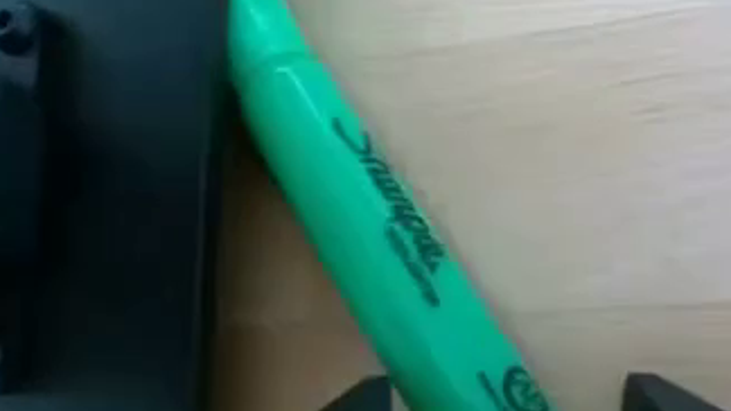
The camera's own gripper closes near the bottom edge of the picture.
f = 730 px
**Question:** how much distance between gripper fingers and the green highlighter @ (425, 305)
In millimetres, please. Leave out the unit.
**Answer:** 18

